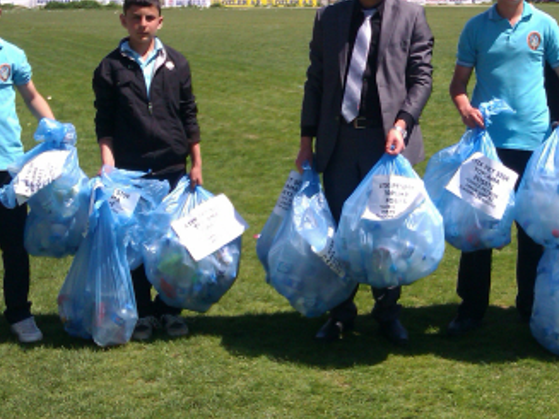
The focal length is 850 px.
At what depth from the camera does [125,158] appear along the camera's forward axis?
4353 mm

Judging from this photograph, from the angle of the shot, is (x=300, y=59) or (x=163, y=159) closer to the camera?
(x=163, y=159)

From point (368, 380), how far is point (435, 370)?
31 centimetres

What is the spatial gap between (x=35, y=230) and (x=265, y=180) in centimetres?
369

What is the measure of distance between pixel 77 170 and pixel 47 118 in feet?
0.95

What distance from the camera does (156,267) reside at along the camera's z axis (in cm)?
411

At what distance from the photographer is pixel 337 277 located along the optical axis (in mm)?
3970

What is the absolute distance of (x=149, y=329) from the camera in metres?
4.36

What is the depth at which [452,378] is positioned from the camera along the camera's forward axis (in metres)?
3.69

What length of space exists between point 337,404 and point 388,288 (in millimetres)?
683

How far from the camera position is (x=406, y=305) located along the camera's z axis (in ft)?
15.6

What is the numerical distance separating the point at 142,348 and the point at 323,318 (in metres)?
0.95

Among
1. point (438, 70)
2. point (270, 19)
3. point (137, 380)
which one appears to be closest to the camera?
point (137, 380)

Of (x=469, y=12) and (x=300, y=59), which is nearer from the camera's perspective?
(x=300, y=59)

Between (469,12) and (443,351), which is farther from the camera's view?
(469,12)

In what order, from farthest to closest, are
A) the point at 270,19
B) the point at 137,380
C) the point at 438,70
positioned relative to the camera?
1. the point at 270,19
2. the point at 438,70
3. the point at 137,380

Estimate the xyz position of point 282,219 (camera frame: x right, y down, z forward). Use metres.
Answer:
(0.02, 0.05, 4.13)

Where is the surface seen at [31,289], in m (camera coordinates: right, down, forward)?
(-1.46, 0.47, 5.31)

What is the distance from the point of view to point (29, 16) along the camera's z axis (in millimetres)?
42076

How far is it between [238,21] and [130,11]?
30509 millimetres

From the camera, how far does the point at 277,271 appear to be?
157 inches

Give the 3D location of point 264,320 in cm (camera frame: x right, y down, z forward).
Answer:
(-8, 58, 459)

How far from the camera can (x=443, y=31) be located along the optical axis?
25.3 m
